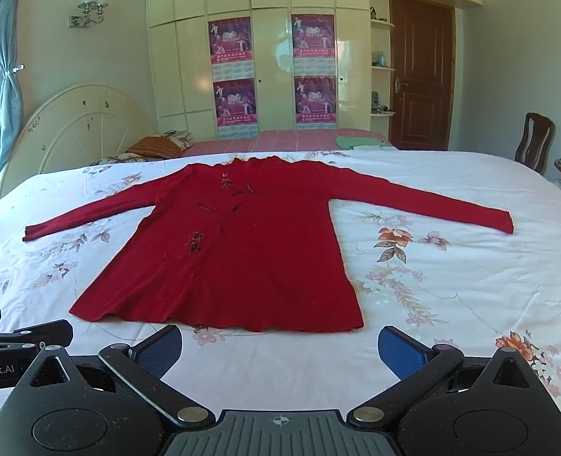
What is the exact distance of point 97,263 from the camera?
0.351 meters

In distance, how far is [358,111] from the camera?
2.541 metres

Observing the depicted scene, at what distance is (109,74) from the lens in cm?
172.7

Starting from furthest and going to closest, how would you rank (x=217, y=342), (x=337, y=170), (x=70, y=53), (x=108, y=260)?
(x=70, y=53)
(x=337, y=170)
(x=108, y=260)
(x=217, y=342)

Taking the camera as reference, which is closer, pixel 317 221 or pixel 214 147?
pixel 317 221

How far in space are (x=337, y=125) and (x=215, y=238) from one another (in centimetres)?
249.9

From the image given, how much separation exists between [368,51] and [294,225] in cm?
256.8

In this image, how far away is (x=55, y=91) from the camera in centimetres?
119.2

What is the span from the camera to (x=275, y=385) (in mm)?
201

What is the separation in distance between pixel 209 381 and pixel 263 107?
8.647ft

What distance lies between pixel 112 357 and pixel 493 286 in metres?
0.355

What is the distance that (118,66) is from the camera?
6.005ft

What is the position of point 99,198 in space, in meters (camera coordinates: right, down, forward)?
(-0.396, -0.073, 0.567)

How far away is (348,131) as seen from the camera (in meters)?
2.150

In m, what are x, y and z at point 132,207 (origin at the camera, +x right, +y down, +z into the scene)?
(-0.267, -0.041, 0.495)

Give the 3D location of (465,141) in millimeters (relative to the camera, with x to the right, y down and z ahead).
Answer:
(2134, -1047, 2882)

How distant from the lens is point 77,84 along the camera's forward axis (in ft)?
4.546

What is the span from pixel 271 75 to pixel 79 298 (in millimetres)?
2559

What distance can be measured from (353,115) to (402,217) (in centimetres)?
242.8

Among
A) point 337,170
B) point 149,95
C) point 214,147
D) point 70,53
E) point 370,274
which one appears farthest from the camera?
point 149,95

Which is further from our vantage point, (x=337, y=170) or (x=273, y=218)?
(x=337, y=170)

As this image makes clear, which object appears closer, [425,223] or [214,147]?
[425,223]

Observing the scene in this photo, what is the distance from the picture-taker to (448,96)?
9.139 feet
